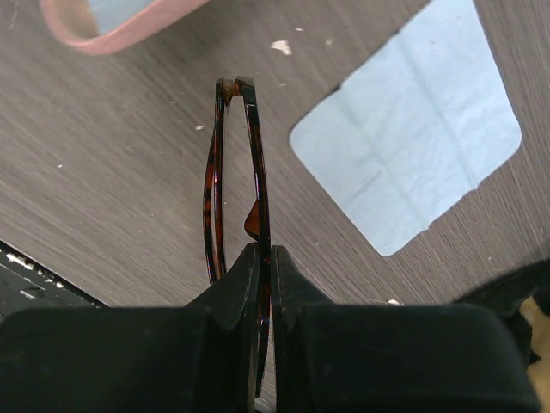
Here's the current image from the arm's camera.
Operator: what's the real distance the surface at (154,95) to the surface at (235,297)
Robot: 5.3 inches
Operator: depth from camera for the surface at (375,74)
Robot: 7.9 inches
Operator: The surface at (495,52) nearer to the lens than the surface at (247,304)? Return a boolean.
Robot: false
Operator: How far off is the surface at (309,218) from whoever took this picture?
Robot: 9.2 inches
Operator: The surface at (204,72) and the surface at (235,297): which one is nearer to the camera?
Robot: the surface at (235,297)
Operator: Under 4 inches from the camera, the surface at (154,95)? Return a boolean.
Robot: false
